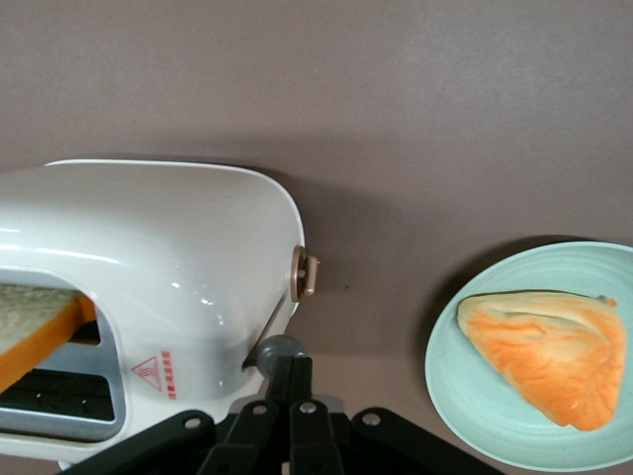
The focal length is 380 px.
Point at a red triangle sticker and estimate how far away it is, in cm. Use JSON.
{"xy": [148, 370], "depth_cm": 15.7}
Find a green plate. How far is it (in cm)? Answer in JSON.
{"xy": [482, 410], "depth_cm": 31.9}
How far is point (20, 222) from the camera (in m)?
0.156
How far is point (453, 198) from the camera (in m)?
0.276
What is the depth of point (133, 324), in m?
0.151
